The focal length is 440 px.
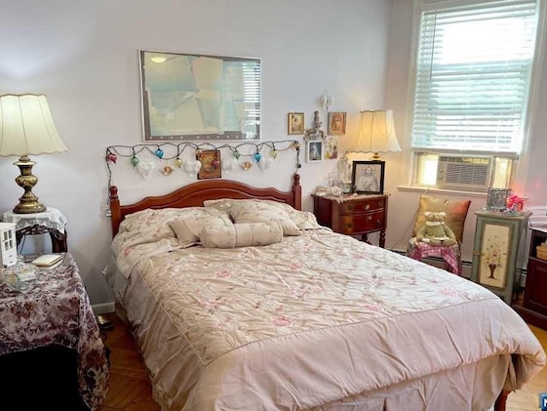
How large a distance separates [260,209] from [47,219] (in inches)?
55.7

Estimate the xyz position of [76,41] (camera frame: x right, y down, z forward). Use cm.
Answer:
(-131, -109, 287)

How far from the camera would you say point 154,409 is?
7.25 feet

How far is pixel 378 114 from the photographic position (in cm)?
391

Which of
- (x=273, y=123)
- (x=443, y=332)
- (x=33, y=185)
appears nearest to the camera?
(x=443, y=332)

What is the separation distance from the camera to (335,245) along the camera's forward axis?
2.92 m

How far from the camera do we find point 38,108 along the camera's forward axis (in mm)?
2469

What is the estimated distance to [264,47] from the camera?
3.57 metres

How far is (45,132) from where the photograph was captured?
8.13ft

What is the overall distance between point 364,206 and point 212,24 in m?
1.94

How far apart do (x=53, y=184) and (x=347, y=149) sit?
2540 mm

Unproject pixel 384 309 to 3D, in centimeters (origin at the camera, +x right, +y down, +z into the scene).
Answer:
(47, 44, 187)

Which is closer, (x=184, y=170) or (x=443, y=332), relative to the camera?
(x=443, y=332)

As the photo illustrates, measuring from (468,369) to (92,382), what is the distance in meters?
1.71

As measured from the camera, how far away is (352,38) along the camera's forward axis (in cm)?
399

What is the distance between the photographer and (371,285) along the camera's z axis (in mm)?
2166

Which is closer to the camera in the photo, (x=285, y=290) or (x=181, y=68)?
(x=285, y=290)

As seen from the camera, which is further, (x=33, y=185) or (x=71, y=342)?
(x=33, y=185)

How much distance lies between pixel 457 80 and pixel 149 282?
3184mm

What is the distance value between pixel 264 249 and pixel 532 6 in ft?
9.60

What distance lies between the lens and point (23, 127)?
95.4 inches

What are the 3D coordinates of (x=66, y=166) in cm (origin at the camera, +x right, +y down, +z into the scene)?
(-141, -27, 296)

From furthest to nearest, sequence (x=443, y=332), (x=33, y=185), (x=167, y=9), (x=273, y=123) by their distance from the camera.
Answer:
(x=273, y=123) → (x=167, y=9) → (x=33, y=185) → (x=443, y=332)
